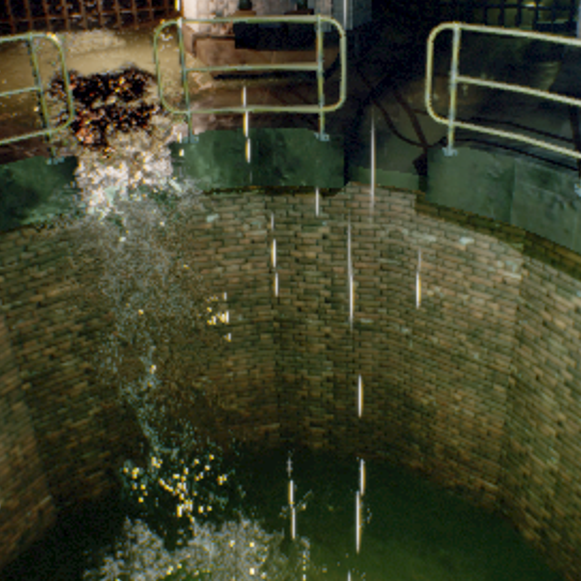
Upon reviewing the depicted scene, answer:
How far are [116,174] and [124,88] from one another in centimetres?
261

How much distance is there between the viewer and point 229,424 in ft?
32.9

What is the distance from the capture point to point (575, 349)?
276 inches

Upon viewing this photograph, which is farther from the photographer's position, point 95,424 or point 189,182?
point 95,424

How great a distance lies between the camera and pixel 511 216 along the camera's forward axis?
21.9 ft

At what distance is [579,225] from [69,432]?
21.7 feet

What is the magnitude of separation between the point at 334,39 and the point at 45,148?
4670mm

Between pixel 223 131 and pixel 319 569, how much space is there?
7556 millimetres

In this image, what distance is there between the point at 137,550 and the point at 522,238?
7229 millimetres

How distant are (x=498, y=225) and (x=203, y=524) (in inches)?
261

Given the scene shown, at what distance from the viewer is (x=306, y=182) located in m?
7.68

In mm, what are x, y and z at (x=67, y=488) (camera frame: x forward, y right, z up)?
(9481, -2860, -2459)

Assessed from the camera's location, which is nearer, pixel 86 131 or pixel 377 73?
pixel 86 131

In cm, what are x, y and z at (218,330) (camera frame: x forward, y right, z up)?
(917, -91, -44)

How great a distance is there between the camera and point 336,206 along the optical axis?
8071mm

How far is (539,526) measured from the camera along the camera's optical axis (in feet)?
28.0

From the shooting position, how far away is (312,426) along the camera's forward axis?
10.1 metres

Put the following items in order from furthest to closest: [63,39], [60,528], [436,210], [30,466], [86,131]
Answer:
1. [63,39]
2. [60,528]
3. [30,466]
4. [86,131]
5. [436,210]

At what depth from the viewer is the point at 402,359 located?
8.97 metres

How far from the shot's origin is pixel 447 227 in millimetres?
7582

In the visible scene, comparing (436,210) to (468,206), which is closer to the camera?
(468,206)

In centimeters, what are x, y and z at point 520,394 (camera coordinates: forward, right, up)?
(800, 266, -113)

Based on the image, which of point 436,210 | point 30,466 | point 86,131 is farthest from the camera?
point 30,466
